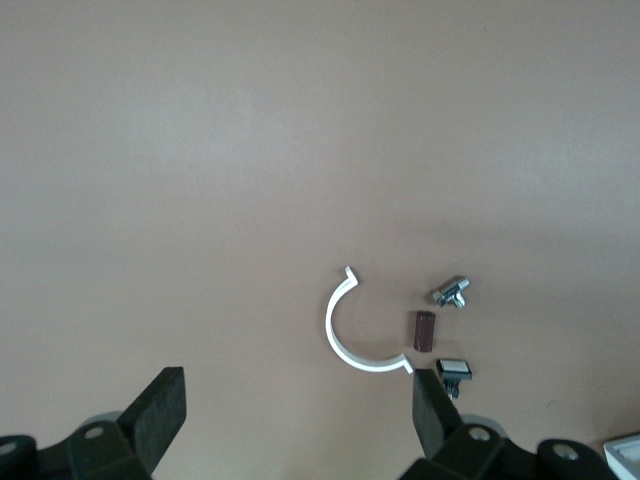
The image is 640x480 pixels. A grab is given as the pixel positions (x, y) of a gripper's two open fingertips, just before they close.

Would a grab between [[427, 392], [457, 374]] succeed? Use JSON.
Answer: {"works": false, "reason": "finger_hits_object"}

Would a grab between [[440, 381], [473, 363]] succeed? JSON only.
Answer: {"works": true}

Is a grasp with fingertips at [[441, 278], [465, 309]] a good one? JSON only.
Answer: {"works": true}

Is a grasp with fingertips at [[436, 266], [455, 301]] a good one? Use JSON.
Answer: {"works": false, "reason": "finger_hits_object"}

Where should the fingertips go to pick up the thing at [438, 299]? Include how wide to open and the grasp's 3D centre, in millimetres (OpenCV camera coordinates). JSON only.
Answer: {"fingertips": [[444, 279], [463, 309]], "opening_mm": 58, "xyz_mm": [208, 80, 616]}

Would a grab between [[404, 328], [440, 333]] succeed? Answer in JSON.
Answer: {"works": true}

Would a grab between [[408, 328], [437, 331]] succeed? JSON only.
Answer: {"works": true}

